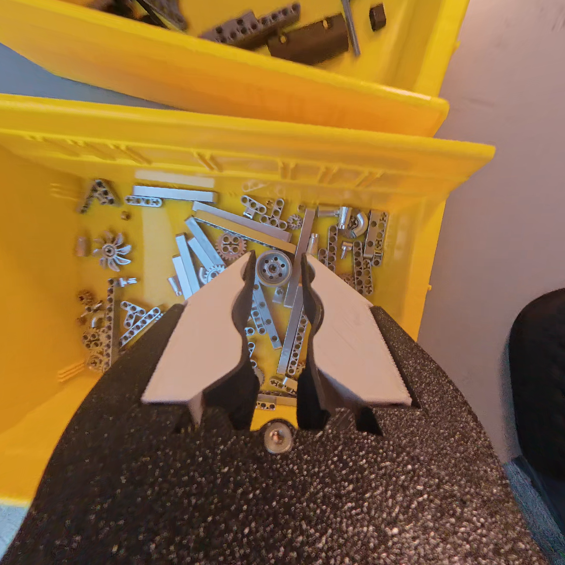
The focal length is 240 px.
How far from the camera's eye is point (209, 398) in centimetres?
6.4

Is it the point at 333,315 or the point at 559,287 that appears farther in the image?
the point at 559,287

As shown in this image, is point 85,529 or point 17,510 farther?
point 17,510

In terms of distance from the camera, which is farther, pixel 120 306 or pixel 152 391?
pixel 120 306

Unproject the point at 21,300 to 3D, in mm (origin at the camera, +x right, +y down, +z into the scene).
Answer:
(-188, 14, 175)

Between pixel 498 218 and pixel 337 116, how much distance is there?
6.75 inches

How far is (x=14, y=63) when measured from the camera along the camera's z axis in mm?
197

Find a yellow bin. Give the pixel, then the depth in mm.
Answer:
(211, 142), 122 mm

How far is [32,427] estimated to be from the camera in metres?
0.180

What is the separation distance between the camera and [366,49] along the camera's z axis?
187mm

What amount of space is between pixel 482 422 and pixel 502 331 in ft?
0.298

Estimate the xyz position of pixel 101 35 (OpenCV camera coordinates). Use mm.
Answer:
(-85, -114, 114)

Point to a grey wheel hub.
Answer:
(273, 268)

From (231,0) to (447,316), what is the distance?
307 mm

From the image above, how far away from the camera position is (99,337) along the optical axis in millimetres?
223

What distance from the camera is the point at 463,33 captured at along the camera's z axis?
0.612 ft

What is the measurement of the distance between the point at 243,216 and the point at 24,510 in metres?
1.786

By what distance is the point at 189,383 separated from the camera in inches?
2.63

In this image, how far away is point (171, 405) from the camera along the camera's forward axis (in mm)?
62

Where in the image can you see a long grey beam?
[298,294]
